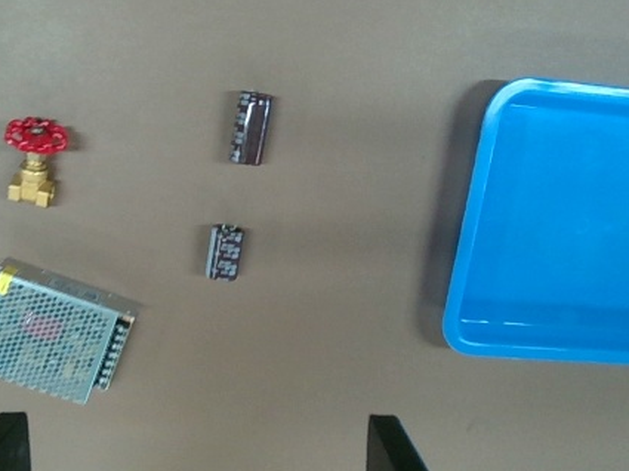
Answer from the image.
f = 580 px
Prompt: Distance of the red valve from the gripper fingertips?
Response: about 37.4 centimetres

